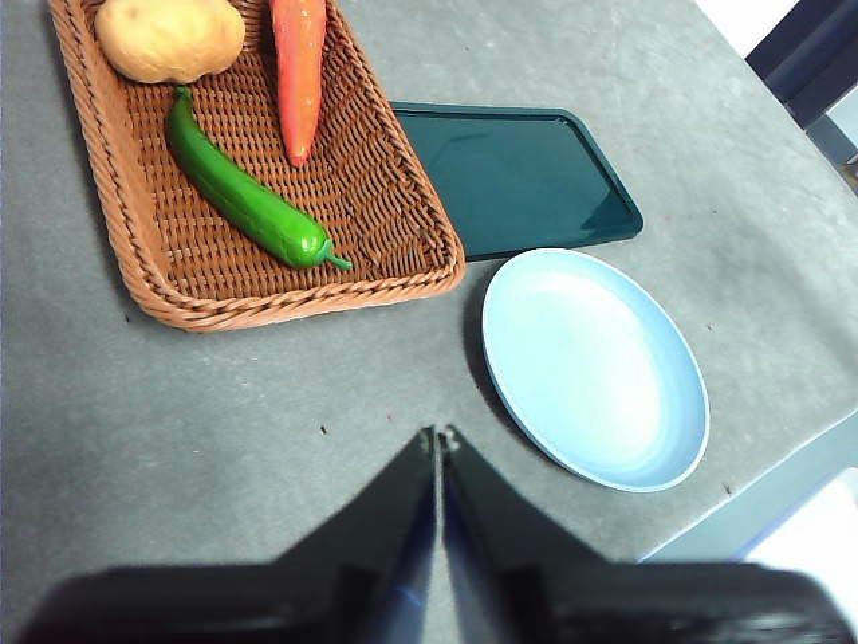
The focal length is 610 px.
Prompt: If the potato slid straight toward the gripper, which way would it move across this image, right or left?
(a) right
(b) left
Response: (a) right

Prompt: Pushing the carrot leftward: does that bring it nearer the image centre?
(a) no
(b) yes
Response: (a) no

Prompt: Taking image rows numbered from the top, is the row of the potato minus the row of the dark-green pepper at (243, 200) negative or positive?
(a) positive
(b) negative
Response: (b) negative

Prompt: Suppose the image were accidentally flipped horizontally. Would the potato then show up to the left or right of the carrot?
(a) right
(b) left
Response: (a) right

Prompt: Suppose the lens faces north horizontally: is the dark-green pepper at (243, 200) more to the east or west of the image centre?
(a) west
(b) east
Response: (a) west

